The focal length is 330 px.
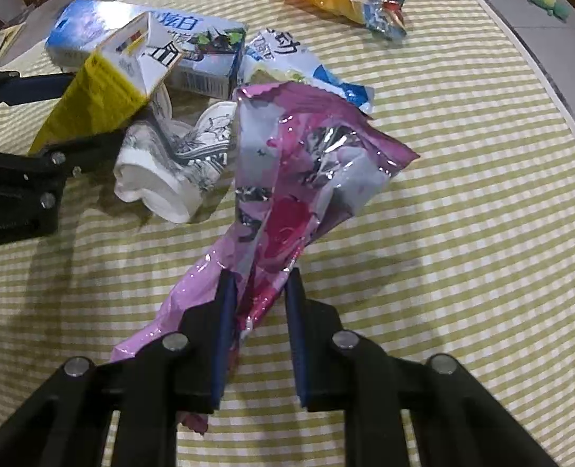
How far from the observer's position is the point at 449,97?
0.636ft

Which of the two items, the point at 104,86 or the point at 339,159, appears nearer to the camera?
the point at 339,159

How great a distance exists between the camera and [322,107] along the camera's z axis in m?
0.103

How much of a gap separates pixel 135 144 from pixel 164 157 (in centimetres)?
1.7

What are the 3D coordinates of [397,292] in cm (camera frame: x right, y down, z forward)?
(6.0, 3.3, 16.8)

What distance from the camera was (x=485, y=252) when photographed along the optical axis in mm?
165

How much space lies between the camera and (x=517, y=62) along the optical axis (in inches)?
7.58

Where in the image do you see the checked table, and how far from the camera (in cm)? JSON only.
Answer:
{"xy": [475, 182], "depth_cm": 17.7}

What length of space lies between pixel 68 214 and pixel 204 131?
0.456ft

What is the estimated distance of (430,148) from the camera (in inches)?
7.33

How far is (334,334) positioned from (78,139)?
145mm

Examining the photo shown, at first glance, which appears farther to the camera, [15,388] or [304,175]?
[15,388]

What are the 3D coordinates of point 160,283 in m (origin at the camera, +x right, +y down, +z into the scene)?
(-0.077, 0.032, 0.188)

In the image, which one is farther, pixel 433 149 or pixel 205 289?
pixel 433 149

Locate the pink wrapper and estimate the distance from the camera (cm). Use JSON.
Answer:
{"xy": [294, 182], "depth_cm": 10.9}

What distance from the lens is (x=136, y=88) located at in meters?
0.137

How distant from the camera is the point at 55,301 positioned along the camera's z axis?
194mm

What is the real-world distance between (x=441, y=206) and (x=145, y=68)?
0.181 metres

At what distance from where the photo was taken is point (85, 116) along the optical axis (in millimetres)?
147
